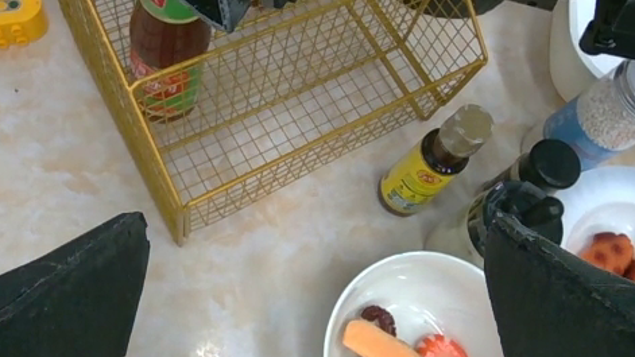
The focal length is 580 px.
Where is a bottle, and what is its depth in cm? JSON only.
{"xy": [429, 166], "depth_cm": 41.9}
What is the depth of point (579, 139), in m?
0.480
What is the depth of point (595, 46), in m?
0.206
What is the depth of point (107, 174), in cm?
47.4
